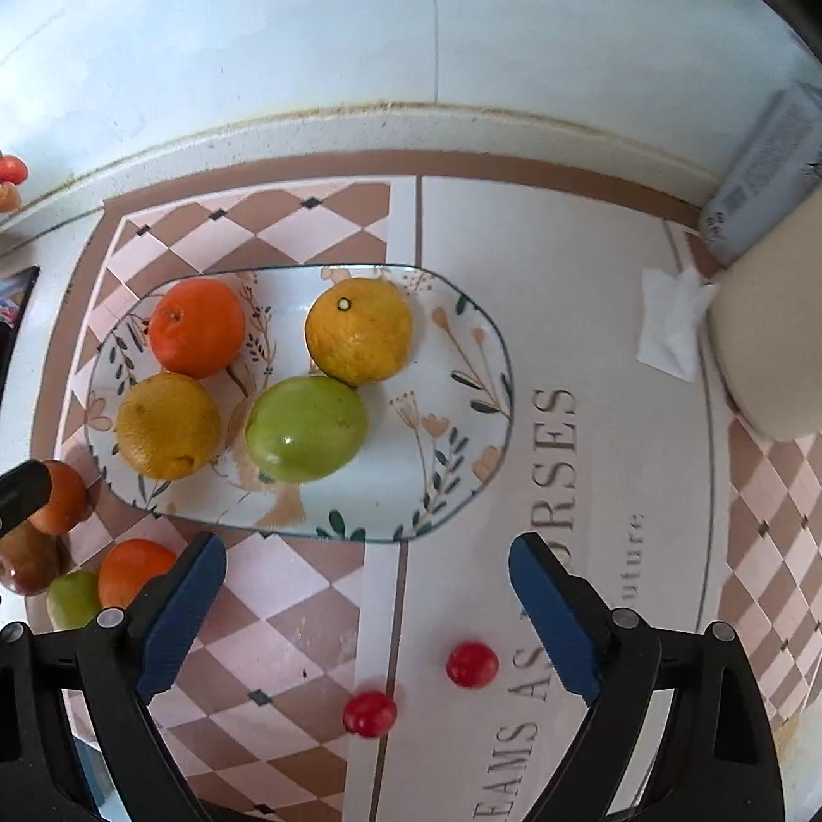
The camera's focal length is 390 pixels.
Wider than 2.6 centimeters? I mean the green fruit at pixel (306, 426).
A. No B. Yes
B
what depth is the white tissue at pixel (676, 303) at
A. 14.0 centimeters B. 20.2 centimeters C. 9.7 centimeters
B
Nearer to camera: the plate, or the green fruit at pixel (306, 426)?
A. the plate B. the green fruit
B
